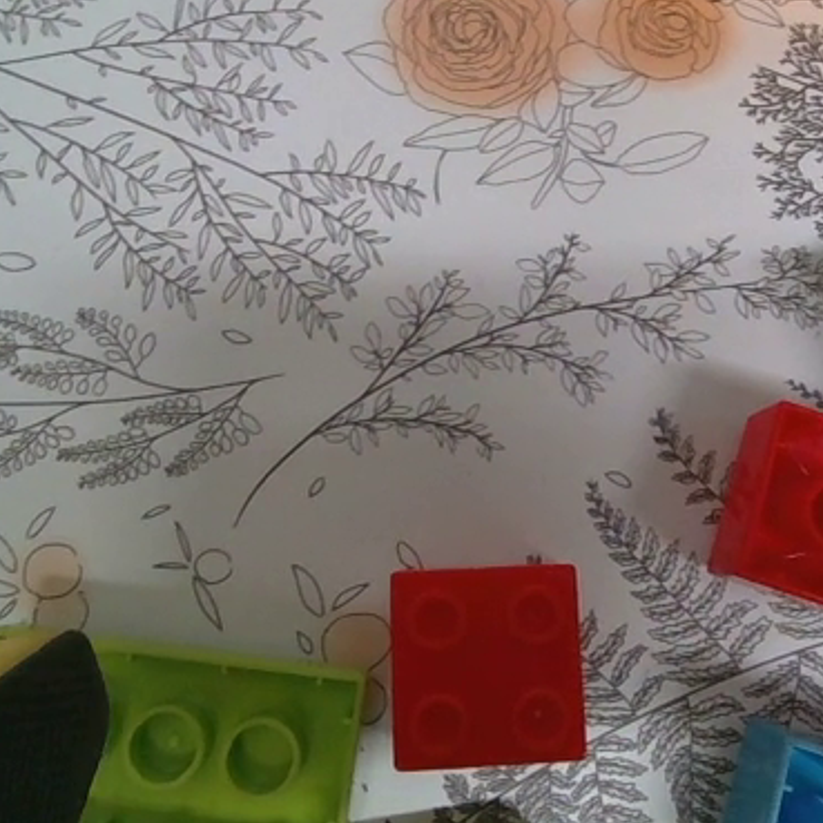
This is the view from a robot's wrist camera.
1. Split the photo with one vertical cut so the red four-stud square and the lime two-by-two brick at (x=219, y=781) land in different parts: is the lime two-by-two brick at (x=219, y=781) in the left or right part?
Left
2. To make the lime two-by-two brick at (x=219, y=781) bump the red four-stud square by a sideways shove, should the shove go leftward or rightward, as the camera sees it?
Rightward
